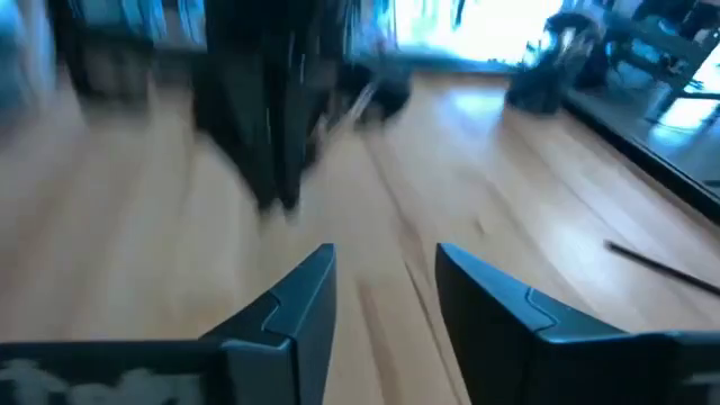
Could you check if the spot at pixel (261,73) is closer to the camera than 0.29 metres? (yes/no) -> yes
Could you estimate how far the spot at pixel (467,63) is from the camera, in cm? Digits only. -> 64.4
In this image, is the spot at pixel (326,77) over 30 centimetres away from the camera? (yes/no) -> no
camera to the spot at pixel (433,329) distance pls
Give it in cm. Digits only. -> 25.4
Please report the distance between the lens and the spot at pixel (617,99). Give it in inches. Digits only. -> 116.3
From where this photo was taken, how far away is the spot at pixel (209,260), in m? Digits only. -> 0.272
